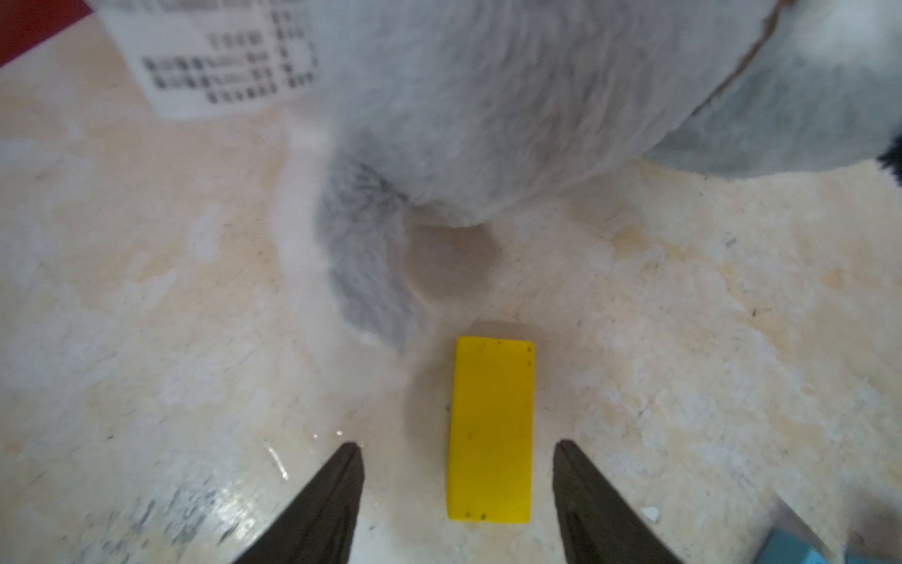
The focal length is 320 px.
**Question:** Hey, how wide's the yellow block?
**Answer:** Roughly 3 centimetres.

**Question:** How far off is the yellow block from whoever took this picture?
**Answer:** I'd say 12 centimetres.

